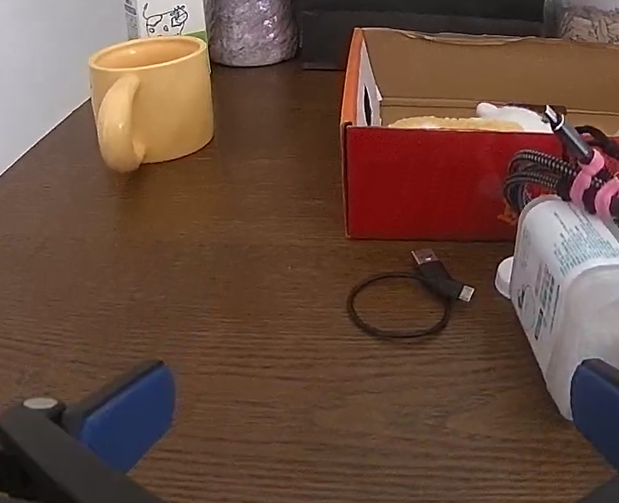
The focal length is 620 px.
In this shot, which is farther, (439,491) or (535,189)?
(535,189)

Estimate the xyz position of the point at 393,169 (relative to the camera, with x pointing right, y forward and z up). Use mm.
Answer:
(45, 332, 44)

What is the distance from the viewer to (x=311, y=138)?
495 millimetres

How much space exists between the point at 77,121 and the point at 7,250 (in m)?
0.223

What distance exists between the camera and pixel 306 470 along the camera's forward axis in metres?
0.229

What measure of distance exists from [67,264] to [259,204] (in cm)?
13.0

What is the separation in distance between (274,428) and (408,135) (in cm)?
16.4

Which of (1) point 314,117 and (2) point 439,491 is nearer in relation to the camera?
(2) point 439,491

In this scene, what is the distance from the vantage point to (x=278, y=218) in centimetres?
39.1

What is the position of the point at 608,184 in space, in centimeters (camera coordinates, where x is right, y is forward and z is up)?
(12.6, 24.1, 2.7)

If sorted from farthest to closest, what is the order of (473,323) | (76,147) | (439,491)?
(76,147), (473,323), (439,491)

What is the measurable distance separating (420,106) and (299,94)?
4.78 inches

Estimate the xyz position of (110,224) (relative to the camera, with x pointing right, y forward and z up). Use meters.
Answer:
(-0.130, 0.392, 0.016)

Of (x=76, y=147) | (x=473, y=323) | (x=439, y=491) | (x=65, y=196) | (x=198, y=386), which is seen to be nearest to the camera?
(x=439, y=491)

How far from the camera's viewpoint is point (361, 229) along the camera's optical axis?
14.08 inches

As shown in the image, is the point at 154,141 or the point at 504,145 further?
the point at 154,141

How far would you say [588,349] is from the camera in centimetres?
21.8

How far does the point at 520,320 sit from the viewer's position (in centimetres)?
29.4

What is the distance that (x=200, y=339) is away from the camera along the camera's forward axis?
0.296m

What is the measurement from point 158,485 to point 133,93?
0.280m

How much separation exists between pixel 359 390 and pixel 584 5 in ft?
1.722

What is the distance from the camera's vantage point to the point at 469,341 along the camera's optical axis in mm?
284

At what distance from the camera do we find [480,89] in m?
0.527
